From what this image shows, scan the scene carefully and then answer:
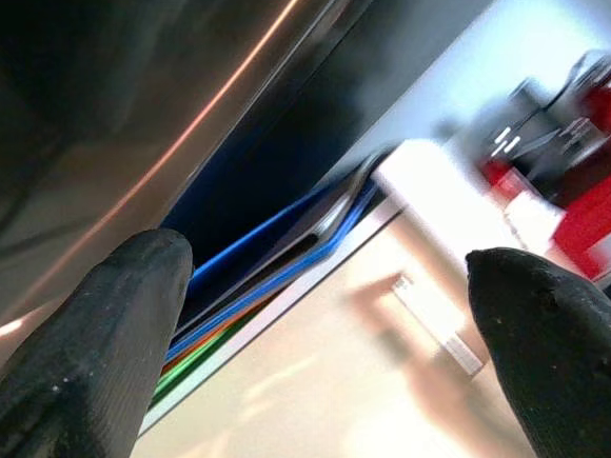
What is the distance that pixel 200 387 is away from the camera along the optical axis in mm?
544

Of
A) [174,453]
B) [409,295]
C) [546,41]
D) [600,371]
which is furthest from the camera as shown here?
[546,41]

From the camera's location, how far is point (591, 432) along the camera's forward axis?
0.216ft

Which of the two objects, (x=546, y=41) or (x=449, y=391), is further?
(x=546, y=41)

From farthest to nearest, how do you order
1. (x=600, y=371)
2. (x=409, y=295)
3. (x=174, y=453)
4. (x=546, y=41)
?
(x=546, y=41)
(x=174, y=453)
(x=409, y=295)
(x=600, y=371)

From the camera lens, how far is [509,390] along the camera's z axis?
3.37 inches

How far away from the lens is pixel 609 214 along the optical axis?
620 millimetres

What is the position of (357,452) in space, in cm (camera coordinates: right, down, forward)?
(5.7, 24.6, 47.6)

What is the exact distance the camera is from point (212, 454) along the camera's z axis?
567 millimetres

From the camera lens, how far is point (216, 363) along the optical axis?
522mm

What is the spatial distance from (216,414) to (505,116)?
738mm

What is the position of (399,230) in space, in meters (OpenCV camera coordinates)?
(0.087, 0.001, 0.397)

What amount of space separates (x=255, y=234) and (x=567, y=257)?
0.50 metres

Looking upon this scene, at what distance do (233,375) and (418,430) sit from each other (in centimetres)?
21.8

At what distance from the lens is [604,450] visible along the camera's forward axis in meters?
0.07

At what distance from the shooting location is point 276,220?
48.2cm

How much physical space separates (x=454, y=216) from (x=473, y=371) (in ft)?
0.48

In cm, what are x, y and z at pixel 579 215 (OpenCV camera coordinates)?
(40.3, -2.0, 63.4)

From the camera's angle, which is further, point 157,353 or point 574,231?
point 574,231

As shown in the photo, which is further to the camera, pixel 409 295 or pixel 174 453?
pixel 174 453

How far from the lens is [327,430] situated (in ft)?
1.59

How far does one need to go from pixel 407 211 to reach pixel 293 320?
17.3 cm

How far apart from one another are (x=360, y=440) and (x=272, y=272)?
244 mm
